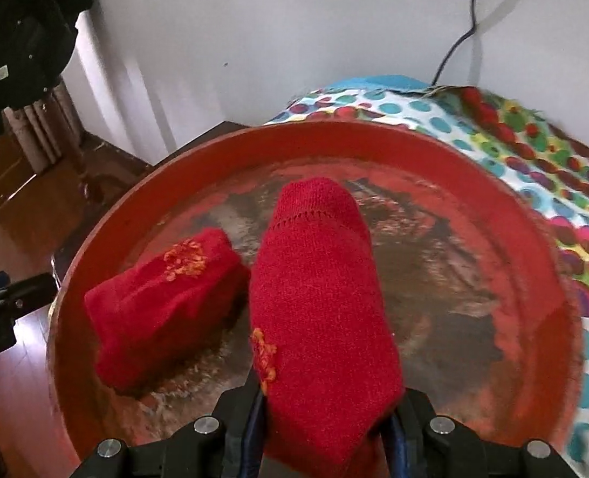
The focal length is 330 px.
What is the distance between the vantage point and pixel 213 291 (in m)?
0.172

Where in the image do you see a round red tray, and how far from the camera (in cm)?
(535, 257), 17.1 cm

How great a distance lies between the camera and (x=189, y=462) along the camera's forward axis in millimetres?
58

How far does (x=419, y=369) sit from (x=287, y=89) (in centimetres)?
54.1

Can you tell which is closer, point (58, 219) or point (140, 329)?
point (140, 329)

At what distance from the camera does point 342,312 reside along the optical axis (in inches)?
3.43

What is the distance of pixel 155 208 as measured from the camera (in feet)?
0.884

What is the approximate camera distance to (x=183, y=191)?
0.934 feet

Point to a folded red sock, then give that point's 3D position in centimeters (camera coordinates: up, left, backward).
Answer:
(163, 300), at (-3.1, 6.9, -16.3)

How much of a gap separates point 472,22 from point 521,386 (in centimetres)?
37.3

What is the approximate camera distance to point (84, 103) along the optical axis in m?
1.715

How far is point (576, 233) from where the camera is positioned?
206mm

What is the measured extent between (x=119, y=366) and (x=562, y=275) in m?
0.256

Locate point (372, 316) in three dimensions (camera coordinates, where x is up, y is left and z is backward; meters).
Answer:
(-0.022, -0.022, -0.090)

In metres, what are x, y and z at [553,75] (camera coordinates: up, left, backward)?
(0.194, -0.275, -0.250)

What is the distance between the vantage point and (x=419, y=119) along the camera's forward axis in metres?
0.304

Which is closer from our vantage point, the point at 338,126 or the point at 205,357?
the point at 205,357

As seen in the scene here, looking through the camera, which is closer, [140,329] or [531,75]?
[140,329]

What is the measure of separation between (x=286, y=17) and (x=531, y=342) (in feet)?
1.797
